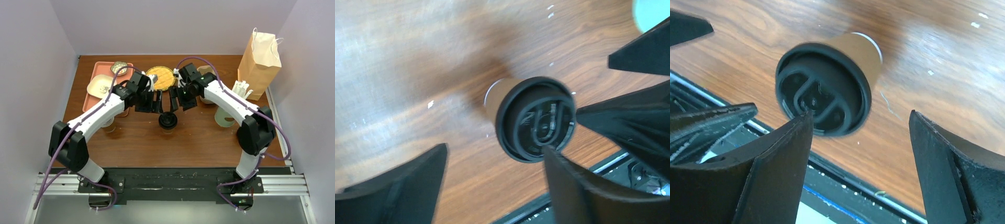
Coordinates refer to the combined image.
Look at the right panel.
The lid @ 822,89 lies roughly 1.6 inches from the fingertips.
